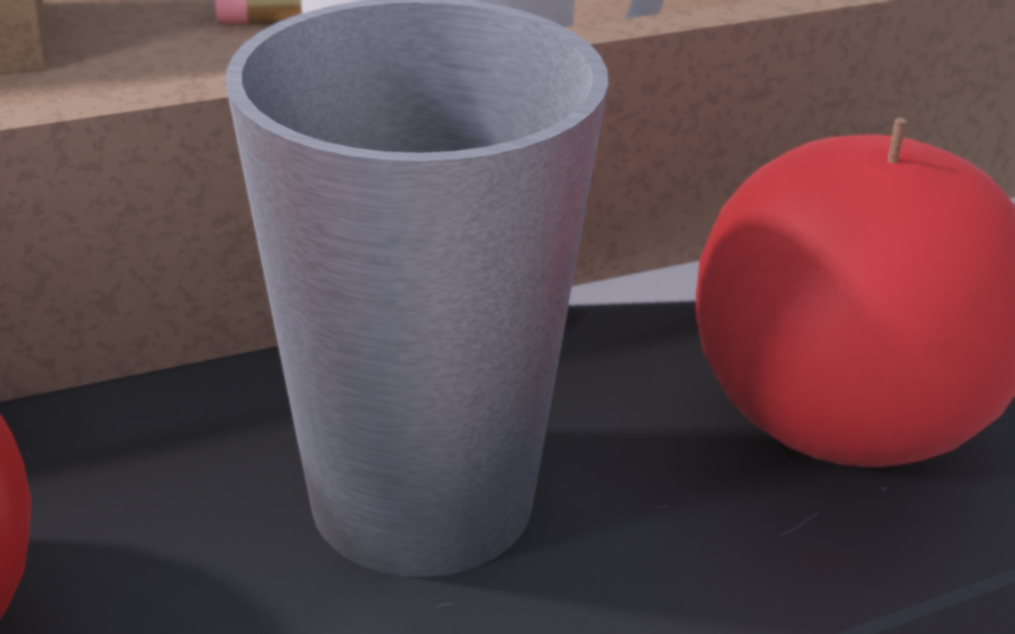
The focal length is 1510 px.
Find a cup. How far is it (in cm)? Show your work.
Pixel: (419, 258)
Edges: (272, 313), (577, 252)
Size in the image = √((577 − 272)² + (313 − 252)²) = 311 px
Real size ≈ 6.3 cm
Depth = focal length × real size / size in the image = 1510 × 6.3 / 311 = 30.6 cm
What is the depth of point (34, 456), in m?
0.37
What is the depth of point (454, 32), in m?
0.33
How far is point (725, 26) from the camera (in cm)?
40.6
